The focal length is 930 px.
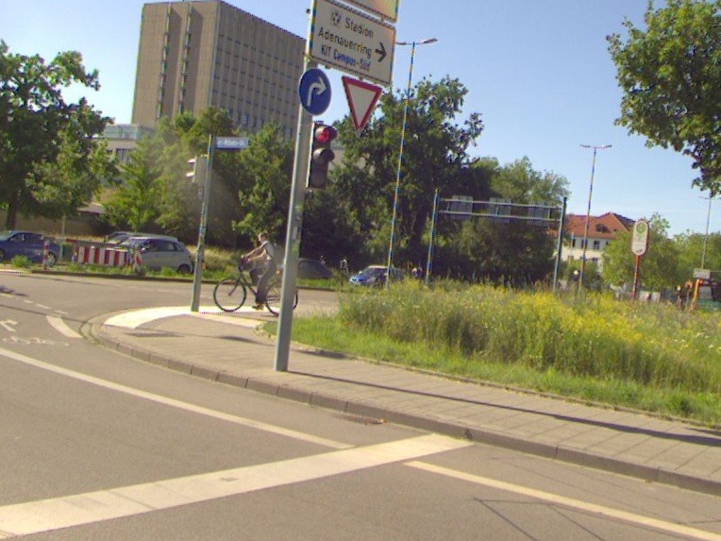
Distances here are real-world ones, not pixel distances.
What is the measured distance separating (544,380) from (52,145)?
1937 inches

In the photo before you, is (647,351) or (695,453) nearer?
(695,453)

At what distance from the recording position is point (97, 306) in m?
18.8

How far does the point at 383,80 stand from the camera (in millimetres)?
12903

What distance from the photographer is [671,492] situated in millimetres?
8122

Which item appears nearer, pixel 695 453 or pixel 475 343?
pixel 695 453

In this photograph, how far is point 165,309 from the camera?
19.8 metres

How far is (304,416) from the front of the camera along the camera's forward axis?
975 centimetres

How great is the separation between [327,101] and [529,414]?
4686 mm

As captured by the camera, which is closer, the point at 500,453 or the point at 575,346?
the point at 500,453

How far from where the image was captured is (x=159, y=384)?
35.6ft

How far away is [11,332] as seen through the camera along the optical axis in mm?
14117

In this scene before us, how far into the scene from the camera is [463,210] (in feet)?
242

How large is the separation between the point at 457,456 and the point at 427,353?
5921 mm

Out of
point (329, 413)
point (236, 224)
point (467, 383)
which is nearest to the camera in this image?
point (329, 413)

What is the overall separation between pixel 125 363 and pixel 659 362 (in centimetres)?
744

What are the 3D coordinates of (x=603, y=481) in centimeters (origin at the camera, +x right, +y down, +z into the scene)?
(218, 182, 824)

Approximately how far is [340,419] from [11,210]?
52505 mm

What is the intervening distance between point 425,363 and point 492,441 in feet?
13.6

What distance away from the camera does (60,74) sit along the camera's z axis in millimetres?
56714

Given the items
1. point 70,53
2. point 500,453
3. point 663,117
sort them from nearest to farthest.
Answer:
point 500,453
point 663,117
point 70,53

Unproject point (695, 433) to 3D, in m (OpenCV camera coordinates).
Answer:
(3.87, 1.82, 10.64)

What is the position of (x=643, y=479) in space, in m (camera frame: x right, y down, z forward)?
(2.65, 1.88, 8.60)
